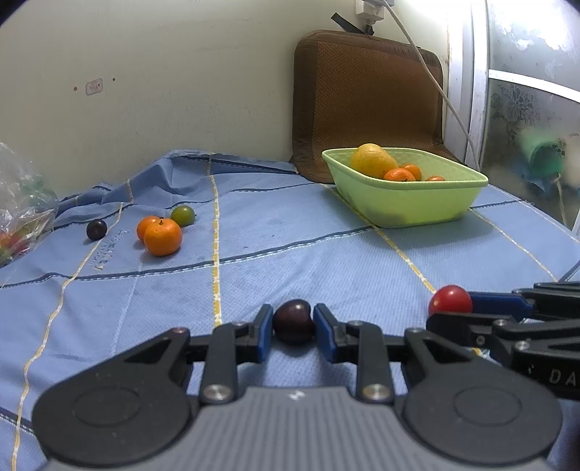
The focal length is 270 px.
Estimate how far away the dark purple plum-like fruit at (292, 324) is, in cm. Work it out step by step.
True span ≈ 2.6 cm
Opposite edges: (288, 301), (297, 346)
Span in pixels = √((297 − 288)² + (346 − 301)²) = 46 px
Depth = focal length × true span / span in pixels = 270 × 2.6 / 46 = 15.3 cm
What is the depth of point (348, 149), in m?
0.368
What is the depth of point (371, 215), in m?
0.269
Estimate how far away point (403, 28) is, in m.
0.311
